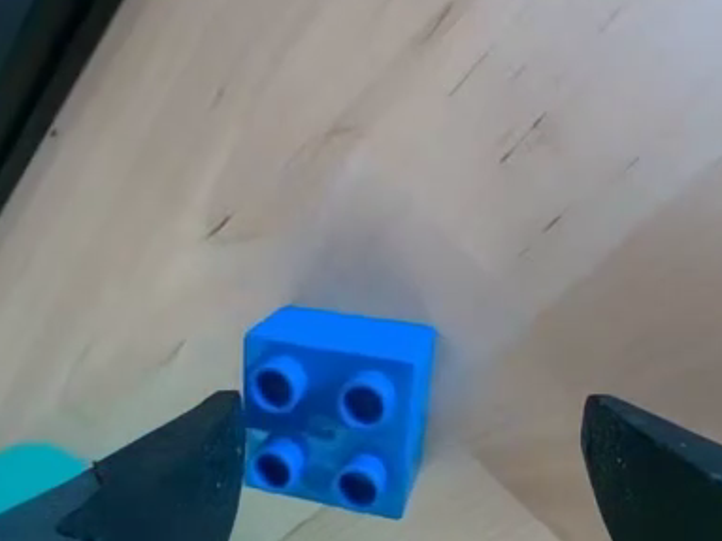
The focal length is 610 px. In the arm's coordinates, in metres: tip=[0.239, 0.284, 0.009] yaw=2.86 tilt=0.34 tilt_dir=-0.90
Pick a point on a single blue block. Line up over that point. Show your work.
Single blue block: at (336, 434)
Spot straight below the gripper: (414, 427)
Offset right in the image ~ -0.011 m
Offset up in the image ~ 0.001 m
Image right, in the arm's axes = (cos(yaw), sin(yaw)) = (cos(2.86), sin(2.86)) = (-0.961, 0.278)
Image up, in the arm's axes = (-sin(yaw), cos(yaw)) = (-0.278, -0.961)
Move = offset right * image right + offset up * image up = -0.011 * (-0.961, 0.278) + 0.001 * (-0.278, -0.961) = (0.010, -0.004) m
Goal = tip + move = (0.239, 0.284) + (0.010, -0.004) = (0.249, 0.280) m
Distance to move = sqrt(0.010**2 + (-0.004)**2) = 0.011 m
Lined up to begin with (within 0.02 m)? 0.011 < 0.02, so yes
